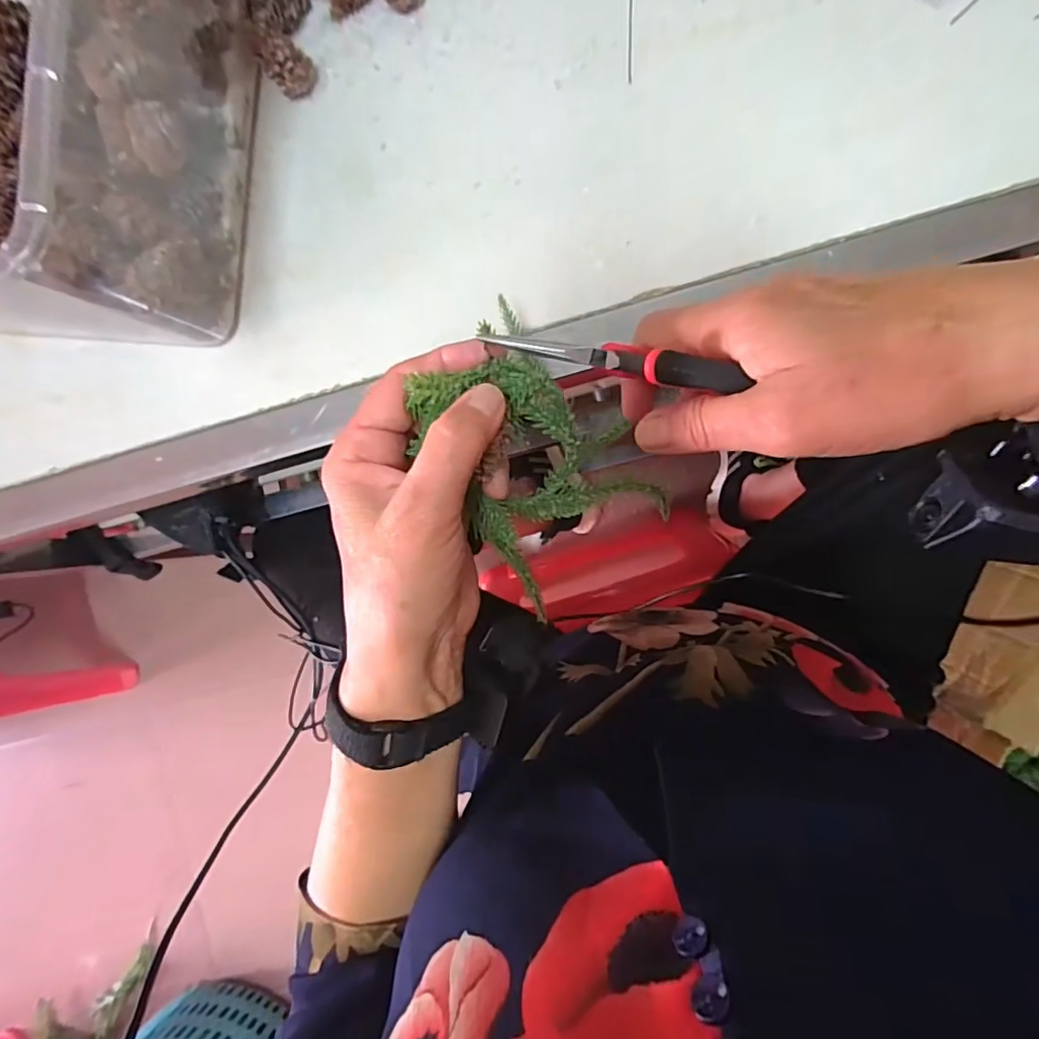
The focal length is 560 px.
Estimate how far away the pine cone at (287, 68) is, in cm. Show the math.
Endpoints: (257, 34), (312, 92)
Real size ≈ 4.4 cm
Size in the image = √((312 − 257)² + (92 − 34)²) = 80 px
Distance = focal length × real size ÷ size in the image = 560 × 4.4 ÷ 80 = 30.8 cm
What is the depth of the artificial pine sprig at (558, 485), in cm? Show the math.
Endpoints: (406, 383), (667, 516)
Real size ≈ 12.4 cm
Size in the image = √((667 − 406)² + (516 − 383)²) = 293 px
Distance = focal length × real size ÷ size in the image = 560 × 12.4 ÷ 293 = 23.7 cm
